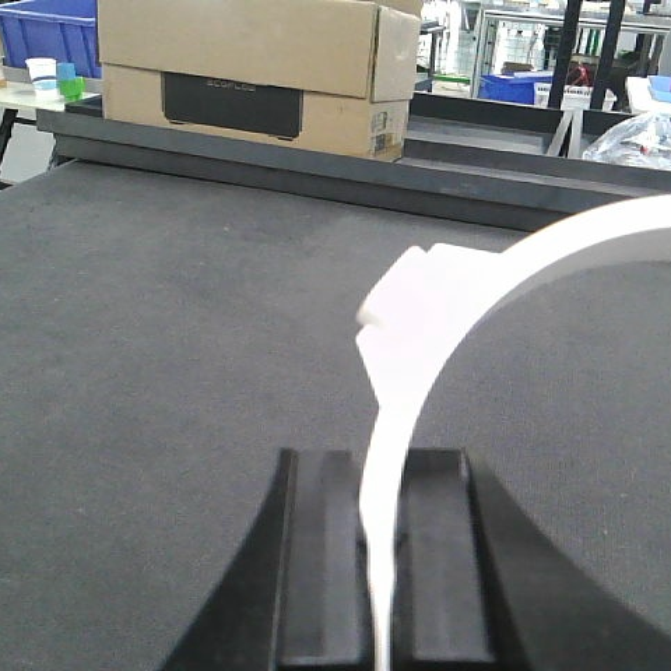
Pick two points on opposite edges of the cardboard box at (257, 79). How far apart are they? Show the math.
True span: about 50.5 cm
Edges: (104, 79), (414, 79)
Apparent span = 414 - 104 = 310 px
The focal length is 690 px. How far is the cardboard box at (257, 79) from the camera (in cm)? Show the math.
Depth = focal length * true span / apparent span = 690 * 50.5 / 310 = 112.4 cm
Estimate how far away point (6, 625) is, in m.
0.435
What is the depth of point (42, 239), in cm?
92.1
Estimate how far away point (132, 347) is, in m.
0.711
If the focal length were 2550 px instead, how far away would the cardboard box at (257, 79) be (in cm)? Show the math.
Depth = focal length * true span / apparent span = 2550 * 50.5 / 310 = 415.4 cm
